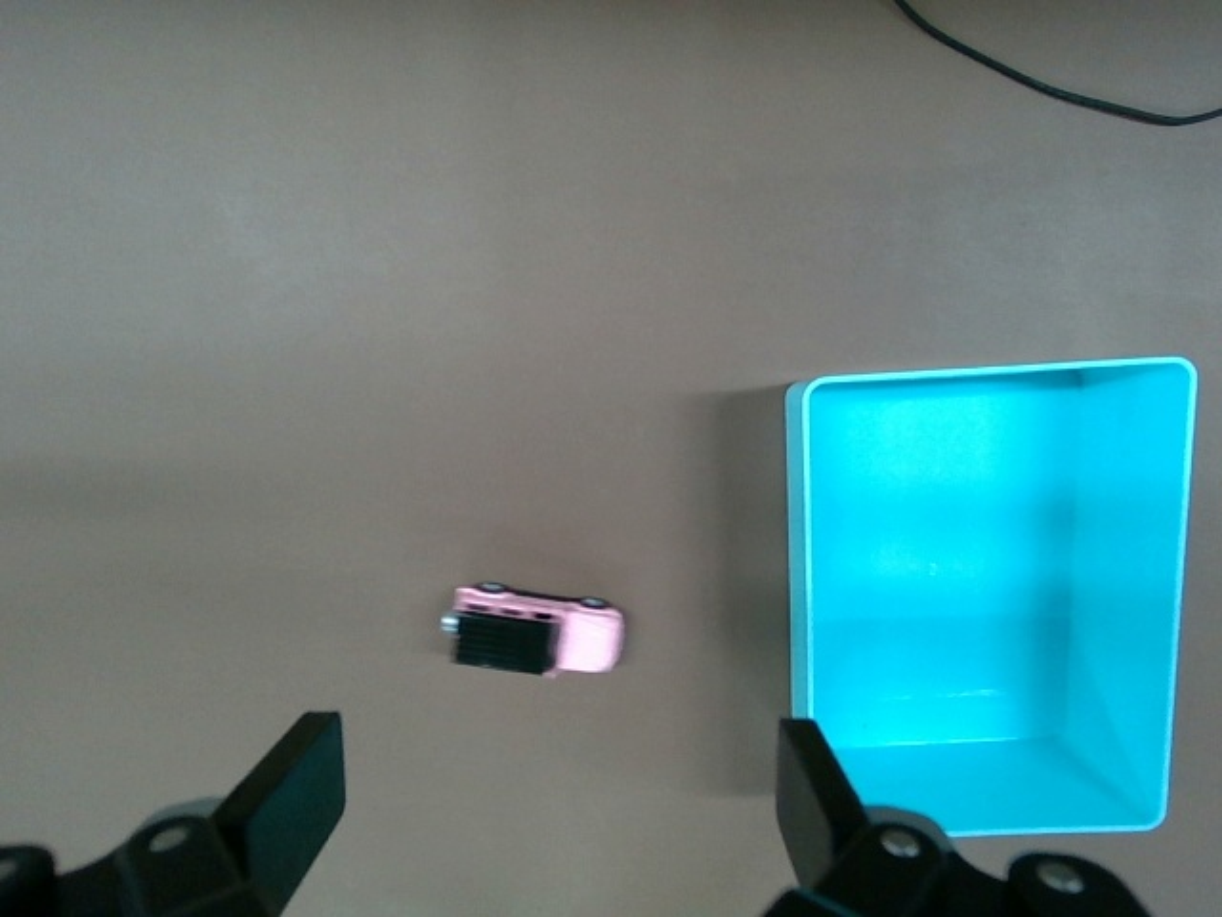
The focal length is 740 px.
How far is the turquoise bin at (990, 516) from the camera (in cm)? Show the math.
Physical size ≈ 32.3 cm
Edges: (989, 369), (999, 833)
Size in the image = √((999 − 989)² + (833 − 369)²) = 464 px
Depth = focal length × physical size / size in the image = 740 × 32.3 / 464 = 51.5 cm
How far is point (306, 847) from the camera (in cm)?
13.2
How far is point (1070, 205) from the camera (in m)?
0.525
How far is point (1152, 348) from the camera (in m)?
0.541
